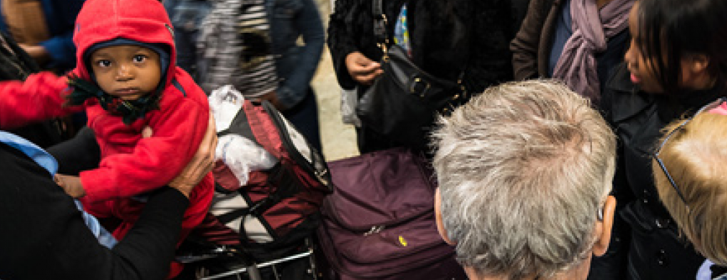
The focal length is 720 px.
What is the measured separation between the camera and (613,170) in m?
1.14

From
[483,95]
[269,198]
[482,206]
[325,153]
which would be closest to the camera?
[482,206]

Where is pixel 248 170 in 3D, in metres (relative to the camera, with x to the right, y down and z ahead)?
(-0.37, 0.10, 2.38)

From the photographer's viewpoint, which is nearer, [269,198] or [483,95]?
[483,95]

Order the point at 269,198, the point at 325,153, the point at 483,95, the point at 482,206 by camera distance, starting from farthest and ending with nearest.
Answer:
the point at 325,153
the point at 269,198
the point at 483,95
the point at 482,206

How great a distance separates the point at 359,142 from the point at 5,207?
2162mm

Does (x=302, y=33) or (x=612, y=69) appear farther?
(x=302, y=33)

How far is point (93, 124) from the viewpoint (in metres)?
2.33

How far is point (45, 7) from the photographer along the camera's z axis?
3.08 m

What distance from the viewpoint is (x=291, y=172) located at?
2412mm

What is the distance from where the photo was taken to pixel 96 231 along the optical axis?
1.95 metres

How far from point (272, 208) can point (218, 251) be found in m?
0.23

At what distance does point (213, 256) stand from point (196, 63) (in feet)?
3.49

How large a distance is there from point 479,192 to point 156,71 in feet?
4.62

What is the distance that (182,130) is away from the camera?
7.07 ft

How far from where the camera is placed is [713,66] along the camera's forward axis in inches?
81.2

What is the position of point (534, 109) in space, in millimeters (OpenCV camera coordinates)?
(281, -50, 1163)

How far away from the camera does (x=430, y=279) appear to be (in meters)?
2.58

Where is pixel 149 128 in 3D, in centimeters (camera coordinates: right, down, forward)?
(-63, -3, 222)

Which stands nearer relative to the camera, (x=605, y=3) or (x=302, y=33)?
(x=605, y=3)

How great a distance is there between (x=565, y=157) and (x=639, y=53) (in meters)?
1.18

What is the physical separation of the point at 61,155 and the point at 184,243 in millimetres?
501

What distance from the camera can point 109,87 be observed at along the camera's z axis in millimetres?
2179
